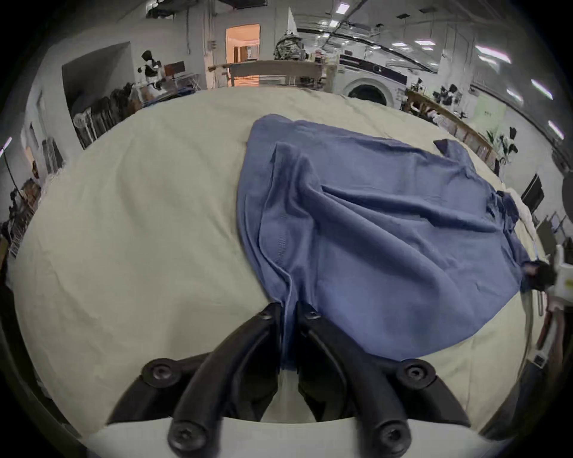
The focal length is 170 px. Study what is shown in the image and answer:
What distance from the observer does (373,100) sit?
1.006 m

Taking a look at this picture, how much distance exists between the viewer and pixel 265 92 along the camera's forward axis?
0.482m

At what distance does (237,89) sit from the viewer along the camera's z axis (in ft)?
1.815

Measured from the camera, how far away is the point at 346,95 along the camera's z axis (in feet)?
3.296
